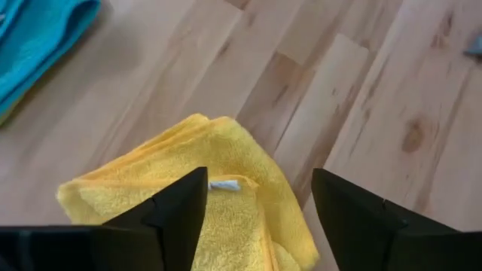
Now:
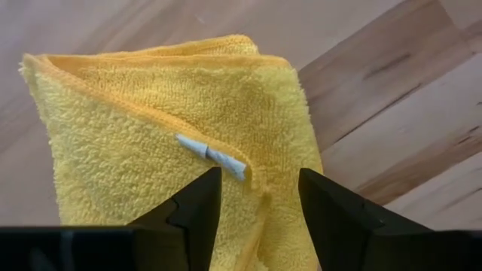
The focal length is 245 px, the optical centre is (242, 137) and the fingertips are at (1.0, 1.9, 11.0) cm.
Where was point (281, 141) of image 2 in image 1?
[246, 160]
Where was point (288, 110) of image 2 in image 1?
[242, 141]
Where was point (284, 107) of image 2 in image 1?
[239, 141]
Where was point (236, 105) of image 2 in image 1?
[210, 154]
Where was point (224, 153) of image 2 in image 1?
[222, 180]
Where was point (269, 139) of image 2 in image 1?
[239, 164]
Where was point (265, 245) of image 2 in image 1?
[274, 229]
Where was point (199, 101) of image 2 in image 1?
[186, 163]
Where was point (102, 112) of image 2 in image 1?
[134, 193]
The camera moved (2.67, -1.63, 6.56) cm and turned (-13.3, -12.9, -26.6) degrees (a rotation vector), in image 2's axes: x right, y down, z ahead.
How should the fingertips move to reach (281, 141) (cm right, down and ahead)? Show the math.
Match in image 1: (246, 160)
Lens distortion: small
With the camera's turn undone = (246, 160) rotated by (13.3, 12.9, 26.6) degrees = (303, 117)
Disparity in y = 117 − 141 = -24 px
Pixels from centre = 117 − 137 = -20 px
Depth = (focal length × move down − pixels from centre × move ahead) / disparity = (245 × (-1.63) − (-20) × 6.56) / (-24) = (-399.35 − (-131.2)) / (-24) = -268.15 / (-24) = 11.2 cm
Right of the camera = (x − centre x) × depth / focal length = (281 − 242) × 11.2 / 245 = 1.8 cm
Down from the camera = (y − centre y) × depth / focal length = (141 − 137) × 11.2 / 245 = 0.2 cm
Offset = (right, down, depth) − fingertips = (1.8, 0.2, 11.2) − (1.0, 1.9, 11.0) = (0.8, -1.7, 0.2) cm
If I closed now, would that point be between the fingertips? maybe
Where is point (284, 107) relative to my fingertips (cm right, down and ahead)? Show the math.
Match in image 1: (239, 141)
Lens distortion: small
With the camera's turn undone = (239, 141) rotated by (13.3, 12.9, 26.6) degrees = (306, 96)
Disparity in x = 306 − 284 = 22 px
Pixels from centre = 306 − 242 = 64 px
Depth = (focal length × move right − pixels from centre × move ahead) / disparity = (245 × 2.67 − 64 × 6.56) / 22 = (654.15 − 419.84) / 22 = 234.31 / 22 = 10.7 cm
Right of the camera = (x − centre x) × depth / focal length = (284 − 242) × 10.7 / 245 = 1.8 cm
Down from the camera = (y − centre y) × depth / focal length = (107 − 137) × 10.7 / 245 = -1.3 cm
Offset = (right, down, depth) − fingertips = (1.8, -1.3, 10.7) − (1.0, 1.9, 11.0) = (0.8, -3.2, -0.3) cm
If I closed now, would that point be between the fingertips? no
